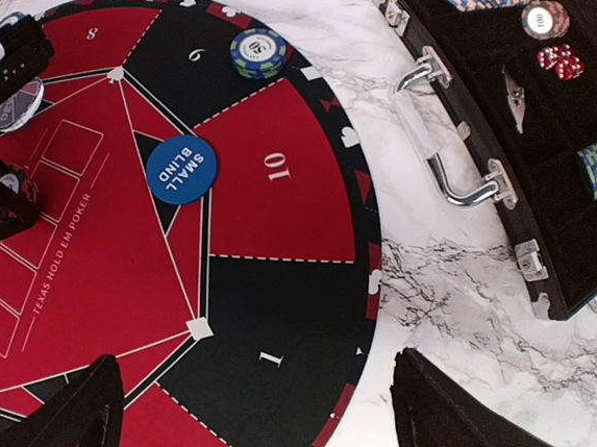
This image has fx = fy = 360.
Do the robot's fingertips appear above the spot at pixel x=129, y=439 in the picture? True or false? true
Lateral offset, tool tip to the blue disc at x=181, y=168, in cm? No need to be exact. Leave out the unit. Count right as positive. -5
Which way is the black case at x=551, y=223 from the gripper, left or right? right
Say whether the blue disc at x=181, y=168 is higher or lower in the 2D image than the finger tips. higher
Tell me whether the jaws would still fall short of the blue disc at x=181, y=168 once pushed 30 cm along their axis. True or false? false
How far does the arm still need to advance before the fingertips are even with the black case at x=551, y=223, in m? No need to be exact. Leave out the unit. 0.09
